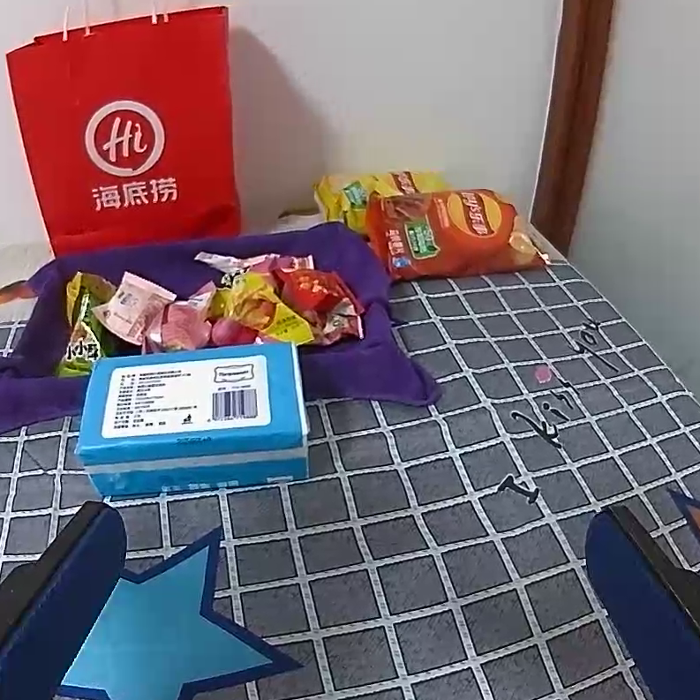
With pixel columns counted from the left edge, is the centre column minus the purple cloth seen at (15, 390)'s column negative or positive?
positive
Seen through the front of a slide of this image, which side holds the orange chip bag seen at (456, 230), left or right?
right
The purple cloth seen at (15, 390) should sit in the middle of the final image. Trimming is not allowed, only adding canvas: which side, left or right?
left
